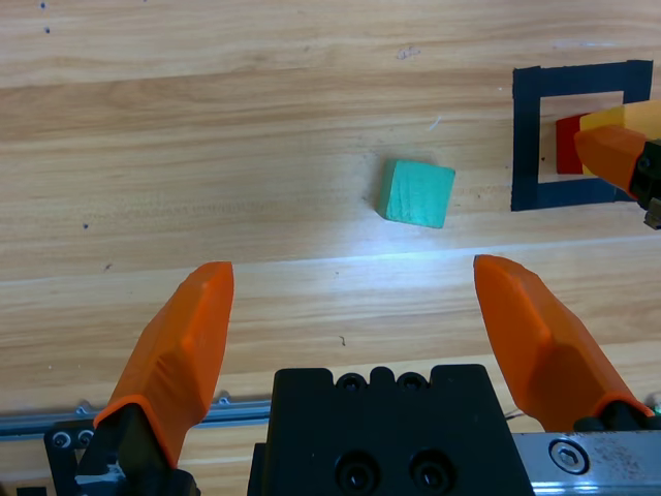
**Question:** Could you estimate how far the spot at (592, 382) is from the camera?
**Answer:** 8.4cm

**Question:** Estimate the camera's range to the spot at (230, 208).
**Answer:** 30.7cm

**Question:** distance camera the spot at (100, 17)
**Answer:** 27.8cm

